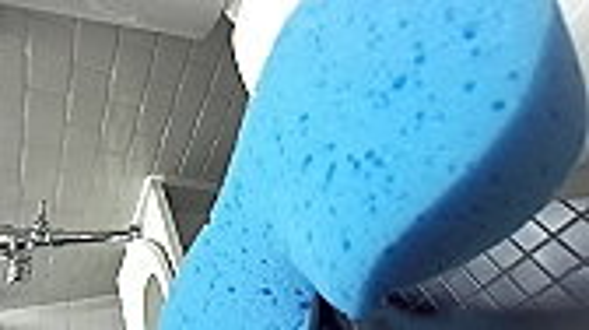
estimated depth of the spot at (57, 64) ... 26.6 in
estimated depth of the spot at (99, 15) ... 20.5 in
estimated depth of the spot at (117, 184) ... 37.5 in
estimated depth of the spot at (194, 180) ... 42.4 in
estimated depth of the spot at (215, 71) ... 33.4 in
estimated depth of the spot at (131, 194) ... 39.4 in
